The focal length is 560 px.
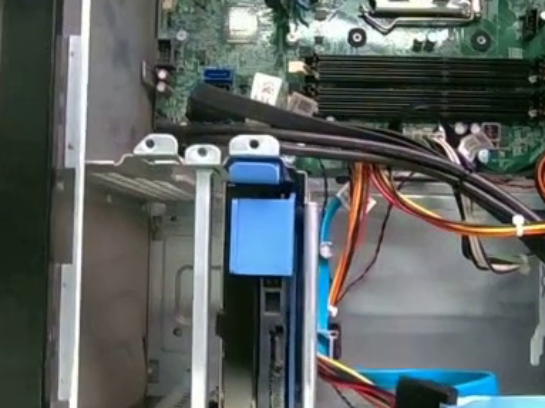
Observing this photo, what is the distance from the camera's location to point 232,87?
34.4 cm

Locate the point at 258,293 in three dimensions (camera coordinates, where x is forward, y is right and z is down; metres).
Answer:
(0.196, -0.005, 0.031)

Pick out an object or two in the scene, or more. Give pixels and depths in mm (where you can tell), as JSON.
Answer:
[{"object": "disk", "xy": [259, 319], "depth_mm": 195}, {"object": "flat blue data cable", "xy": [497, 404]}]

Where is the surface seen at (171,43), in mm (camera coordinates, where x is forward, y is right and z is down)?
(341, -58, -94)

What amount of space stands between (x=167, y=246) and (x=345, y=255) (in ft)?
0.41

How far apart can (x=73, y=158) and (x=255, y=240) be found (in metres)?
0.07

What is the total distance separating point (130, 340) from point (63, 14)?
174 mm

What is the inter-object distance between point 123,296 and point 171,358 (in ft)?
0.21

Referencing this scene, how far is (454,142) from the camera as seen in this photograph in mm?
323

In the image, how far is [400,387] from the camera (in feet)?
0.48

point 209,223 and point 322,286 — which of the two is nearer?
point 209,223

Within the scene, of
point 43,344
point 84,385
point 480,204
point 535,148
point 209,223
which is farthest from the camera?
point 535,148

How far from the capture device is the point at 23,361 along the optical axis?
0.18 m

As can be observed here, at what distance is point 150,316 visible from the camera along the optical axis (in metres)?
0.35

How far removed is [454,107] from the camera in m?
0.33

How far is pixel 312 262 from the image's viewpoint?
0.20 meters

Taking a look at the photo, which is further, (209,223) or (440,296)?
(440,296)

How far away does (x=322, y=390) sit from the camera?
33.8cm
